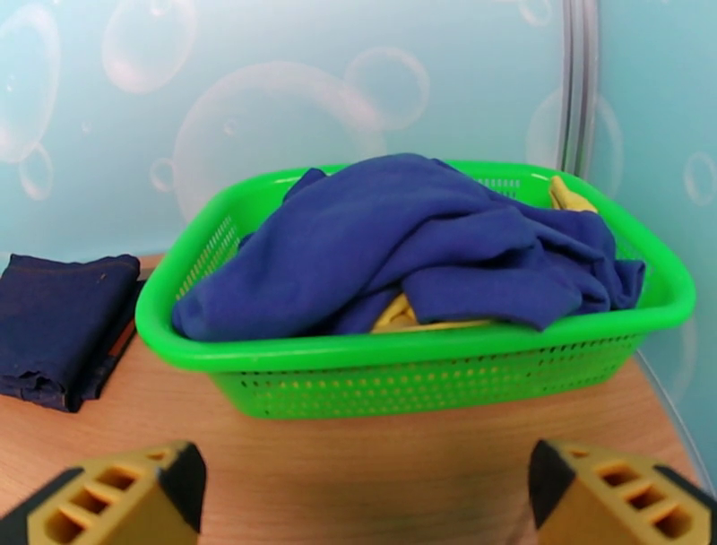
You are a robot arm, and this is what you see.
Check: the spot at (445, 103) nearer than 33 in to camera? Yes or no? Answer: Yes.
Range to the spot at (512, 32)? Round it. Answer: It's 14 in away.
Estimate the camera's range to the crumpled royal-blue garment at (421, 243). Round it. Answer: About 7 in from the camera.
How far into the scene is the spot at (272, 527), counting from the camera? Round it. Answer: About 7 in from the camera.
Say the depth of the spot at (233, 124). Round it. Answer: Close to 16 in.
Tell which is farther away: the spot at (496, 342) or the spot at (56, 367). Answer: The spot at (56, 367) is further.
How far apart, point to point, are the crumpled royal-blue garment at (421, 243) and the spot at (233, 124)? Round it. Answer: About 14 in, straight-line.
